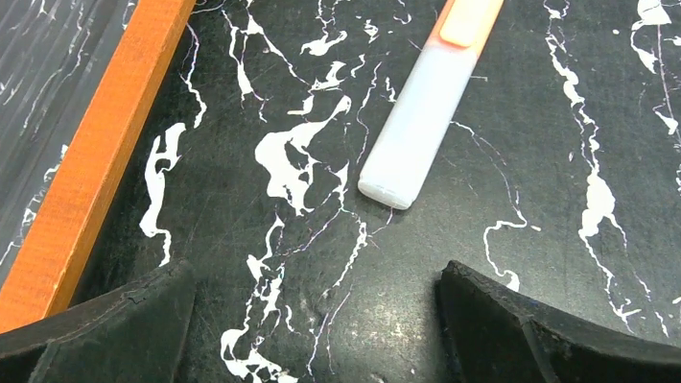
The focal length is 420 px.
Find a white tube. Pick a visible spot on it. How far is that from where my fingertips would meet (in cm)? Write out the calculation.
Where the fingertips would meet: pixel (316, 268), depth ≈ 14.9 cm
White tube: pixel (428, 109), depth ≈ 16.7 cm
Forward = object depth - fingertip depth = 16.7 - 14.9 = 1.8 cm
Right of the fingertips ≈ 4.5 cm
Down from the fingertips ≈ -6.2 cm
Distance = sqrt(forward^2 + right^2 + down^2) = sqrt(1.8^2 + 4.5^2 + (-6.2)^2) = 7.9 cm
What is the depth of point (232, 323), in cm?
15.1
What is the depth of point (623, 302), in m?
0.15
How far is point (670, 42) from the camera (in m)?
0.19
